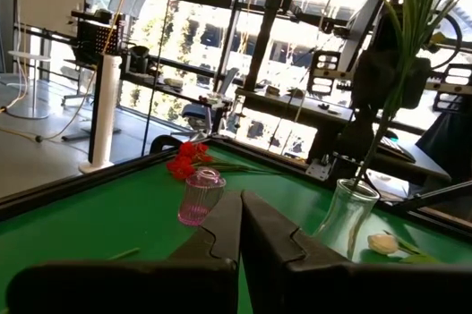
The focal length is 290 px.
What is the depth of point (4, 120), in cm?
281.7
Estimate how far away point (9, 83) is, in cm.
398.7
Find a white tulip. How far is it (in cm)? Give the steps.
Location: (382, 243)
Endpoints: (368, 244), (398, 244)
Span in pixels = 398 − 368 = 30 px
Physical span ≈ 5.5 cm
Distance = focal length × physical span / span in pixels = 290 × 5.5 / 30 = 53.2 cm
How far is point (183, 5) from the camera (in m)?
3.498
